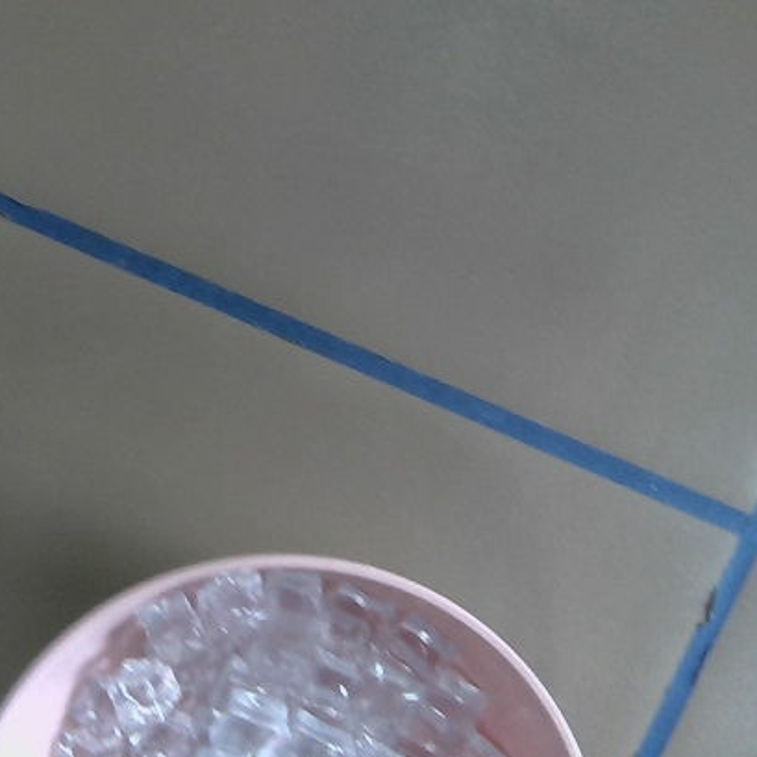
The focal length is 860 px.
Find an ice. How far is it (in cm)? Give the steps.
Location: (145, 689)
Edges: (115, 713), (169, 669)
Span in pixels = √((169 - 115)² + (713 - 669)²) = 70 px
True span ≈ 2.6 cm
Distance = focal length · true span / span in pixels = 860 · 2.6 / 70 = 31.9 cm
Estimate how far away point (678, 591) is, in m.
0.359
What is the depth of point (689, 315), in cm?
35.5
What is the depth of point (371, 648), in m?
0.315
